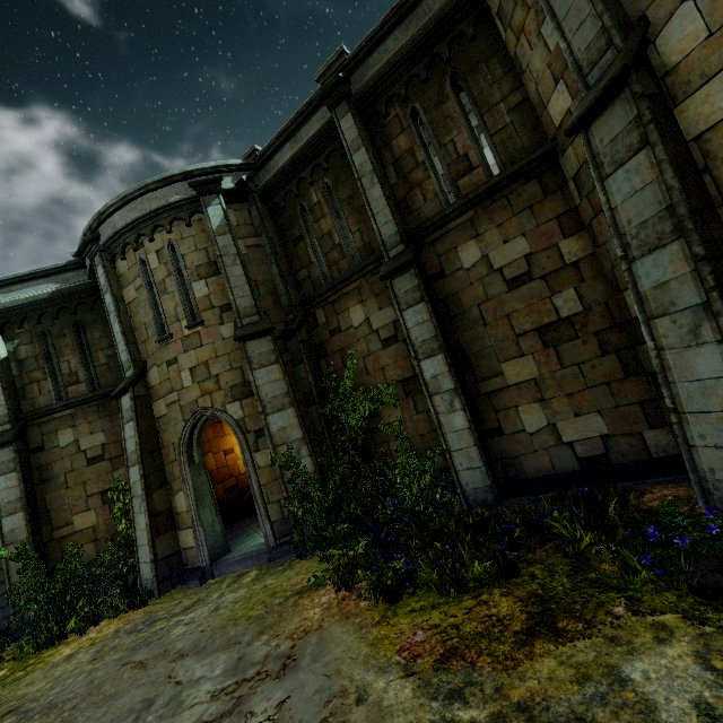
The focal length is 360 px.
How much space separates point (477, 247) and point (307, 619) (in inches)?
280

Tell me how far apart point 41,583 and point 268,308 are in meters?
9.39

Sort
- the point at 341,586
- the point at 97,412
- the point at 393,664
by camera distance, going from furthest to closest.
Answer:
the point at 97,412 → the point at 341,586 → the point at 393,664

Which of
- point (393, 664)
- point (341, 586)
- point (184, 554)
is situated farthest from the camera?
point (184, 554)

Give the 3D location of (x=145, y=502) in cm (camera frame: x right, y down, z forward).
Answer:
(-544, 353, 909)

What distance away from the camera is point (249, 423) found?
9211mm

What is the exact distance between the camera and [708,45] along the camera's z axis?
3979 millimetres

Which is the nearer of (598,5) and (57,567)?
(598,5)

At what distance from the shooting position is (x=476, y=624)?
384 centimetres

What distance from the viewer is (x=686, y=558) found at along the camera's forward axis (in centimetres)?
359

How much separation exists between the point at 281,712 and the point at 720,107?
790 cm

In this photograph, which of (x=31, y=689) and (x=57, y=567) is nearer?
(x=31, y=689)

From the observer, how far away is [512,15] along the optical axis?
6.35 meters

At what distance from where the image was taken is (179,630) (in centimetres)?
648

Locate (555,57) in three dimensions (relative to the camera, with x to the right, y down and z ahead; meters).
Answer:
(3.08, -4.84, 5.75)

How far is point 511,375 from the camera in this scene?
7.01m

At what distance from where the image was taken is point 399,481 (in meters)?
7.96

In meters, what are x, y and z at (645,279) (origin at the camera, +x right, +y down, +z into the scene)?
(3.60, -1.04, 4.58)

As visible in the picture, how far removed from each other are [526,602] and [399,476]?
14.0 feet

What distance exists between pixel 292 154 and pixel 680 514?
10.7m

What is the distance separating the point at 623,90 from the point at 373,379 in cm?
649

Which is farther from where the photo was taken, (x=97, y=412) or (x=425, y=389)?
(x=97, y=412)

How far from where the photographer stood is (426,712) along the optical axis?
9.90 feet
